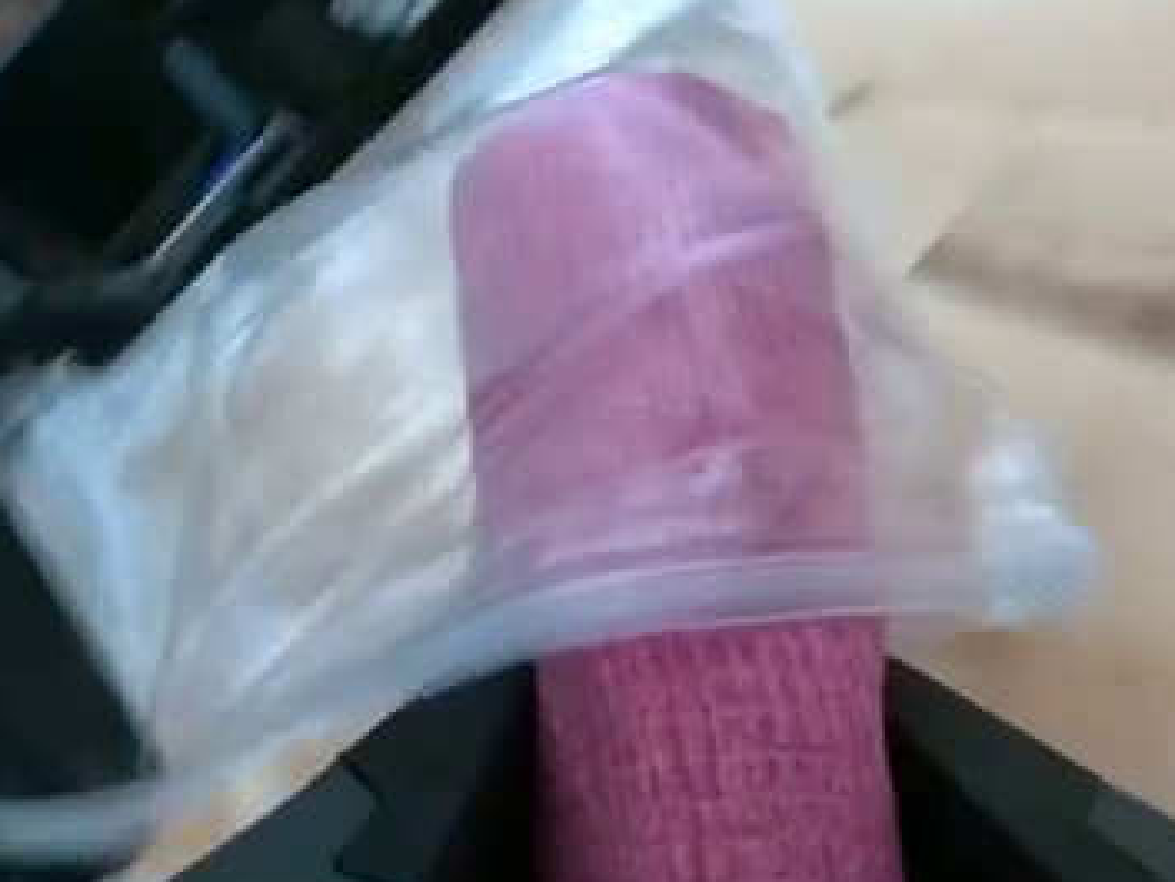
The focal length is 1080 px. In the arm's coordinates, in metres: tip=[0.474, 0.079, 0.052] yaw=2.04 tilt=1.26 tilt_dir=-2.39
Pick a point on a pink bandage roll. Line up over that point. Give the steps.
Pink bandage roll: at (664, 354)
Where the gripper would land: (692, 672)
Offset right in the picture ~ 0.020 m (measured parallel to the ground, though from here the point appears left of the landing spot)
Offset up in the picture ~ 0.006 m
Picture right, in the arm's axes = (cos(yaw), sin(yaw)) = (cos(2.04), sin(2.04)) = (-0.452, 0.892)
Picture up, in the arm's axes = (-sin(yaw), cos(yaw)) = (-0.892, -0.452)
Move = offset right * picture right + offset up * picture up = 0.020 * (-0.452, 0.892) + 0.006 * (-0.892, -0.452) = (-0.014, 0.015) m
Target = tip + move = (0.474, 0.079) + (-0.014, 0.015) = (0.460, 0.094) m
Distance to move = sqrt((-0.014)**2 + 0.015**2) = 0.021 m
Lined up before moving (within 0.02 m)? 0.021 >= 0.02, so no
